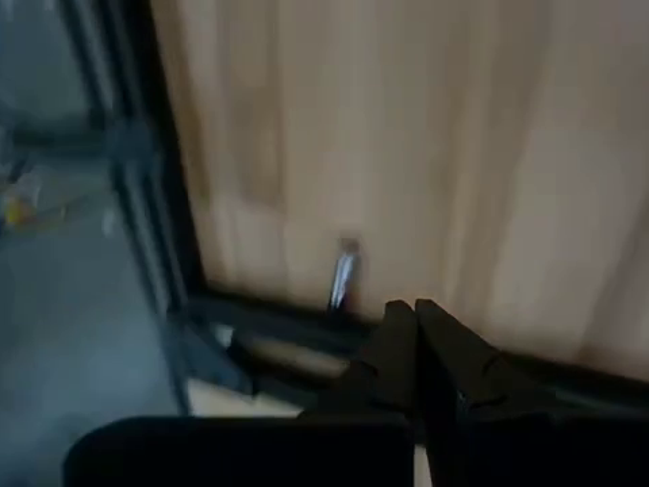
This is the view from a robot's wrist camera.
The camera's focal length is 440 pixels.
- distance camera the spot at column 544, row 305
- Around 20.5cm.
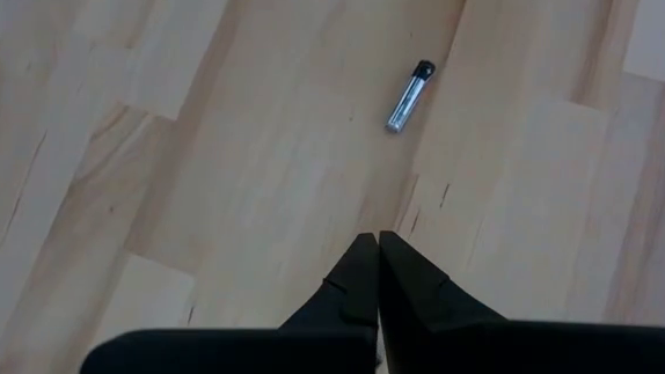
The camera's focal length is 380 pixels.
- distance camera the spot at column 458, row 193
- Around 20.2cm.
